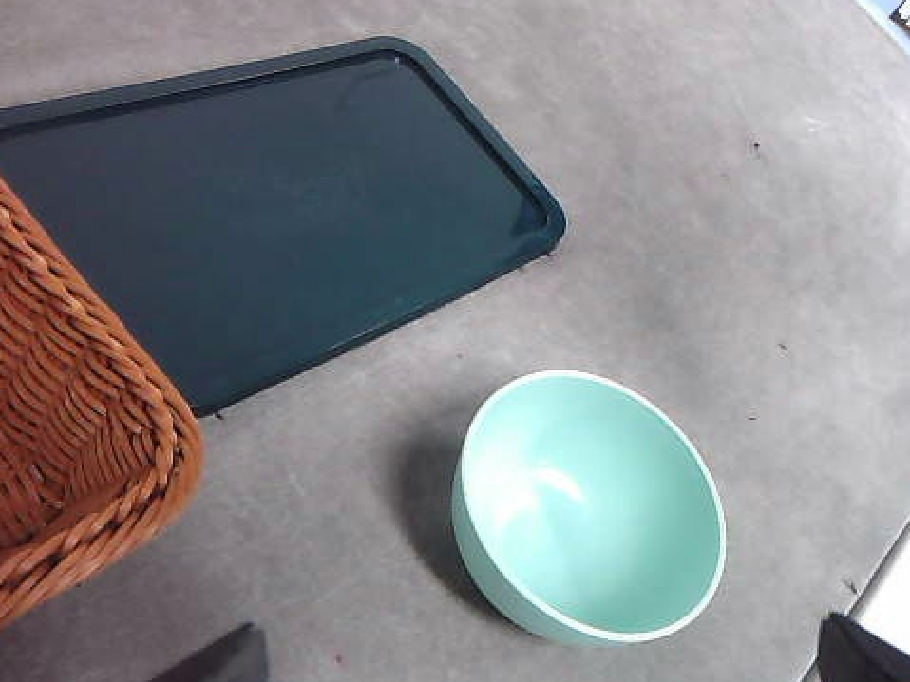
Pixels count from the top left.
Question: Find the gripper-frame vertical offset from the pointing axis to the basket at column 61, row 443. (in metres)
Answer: down 0.03

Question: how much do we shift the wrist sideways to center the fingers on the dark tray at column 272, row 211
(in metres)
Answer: left 0.13

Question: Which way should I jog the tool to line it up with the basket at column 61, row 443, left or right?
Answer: left

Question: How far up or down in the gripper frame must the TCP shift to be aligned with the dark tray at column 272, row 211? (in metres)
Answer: up 0.03

